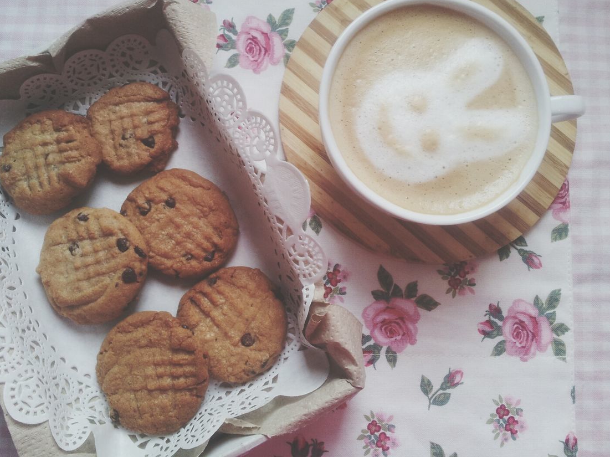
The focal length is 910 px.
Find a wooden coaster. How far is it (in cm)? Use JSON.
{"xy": [347, 200], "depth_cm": 42.5}
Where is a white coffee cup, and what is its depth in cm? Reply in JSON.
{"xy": [527, 61], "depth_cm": 39.9}
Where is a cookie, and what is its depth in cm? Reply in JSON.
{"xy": [152, 373], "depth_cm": 40.9}
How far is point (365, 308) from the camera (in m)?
0.43
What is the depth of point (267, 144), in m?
0.38
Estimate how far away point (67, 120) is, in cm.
42.3
